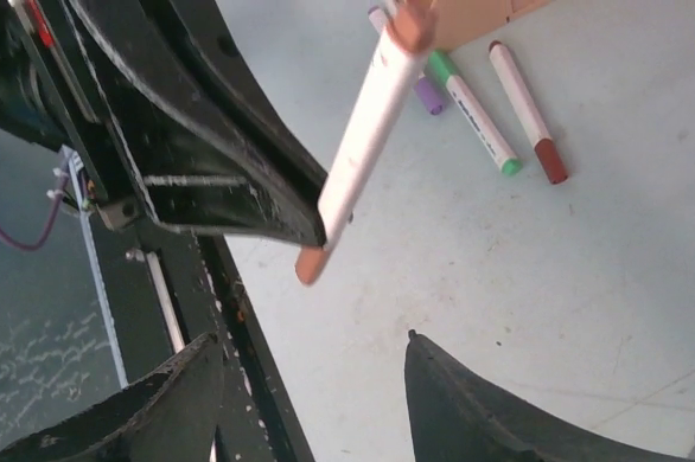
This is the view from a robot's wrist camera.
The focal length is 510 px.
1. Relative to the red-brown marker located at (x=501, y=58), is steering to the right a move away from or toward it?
toward
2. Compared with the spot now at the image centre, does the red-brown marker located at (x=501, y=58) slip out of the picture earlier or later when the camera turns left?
earlier
